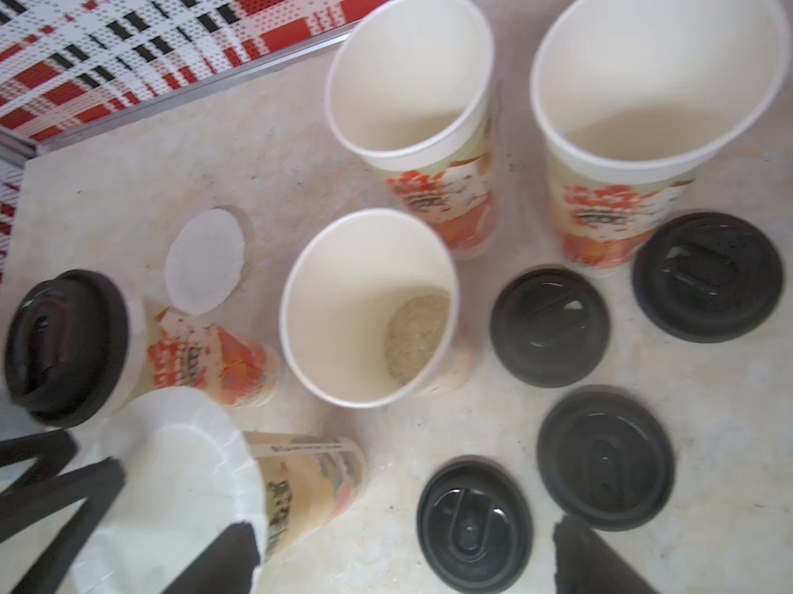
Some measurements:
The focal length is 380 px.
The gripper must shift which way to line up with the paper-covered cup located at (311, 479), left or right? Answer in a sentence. Pretty sure it's left.
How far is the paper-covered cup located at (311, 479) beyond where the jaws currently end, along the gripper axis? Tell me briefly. 11.5 cm in the pointing direction.
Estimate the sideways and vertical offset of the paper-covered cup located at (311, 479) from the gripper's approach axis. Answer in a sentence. Move the gripper 5.8 cm to the left and 9.6 cm down.
